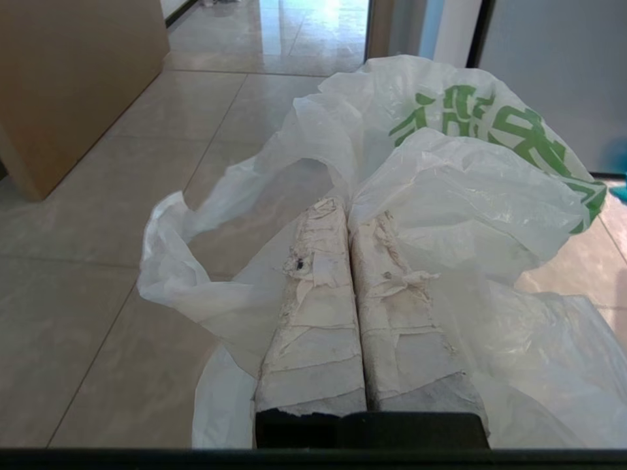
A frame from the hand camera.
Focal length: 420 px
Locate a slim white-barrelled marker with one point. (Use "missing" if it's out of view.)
missing
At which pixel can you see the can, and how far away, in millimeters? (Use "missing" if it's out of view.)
missing
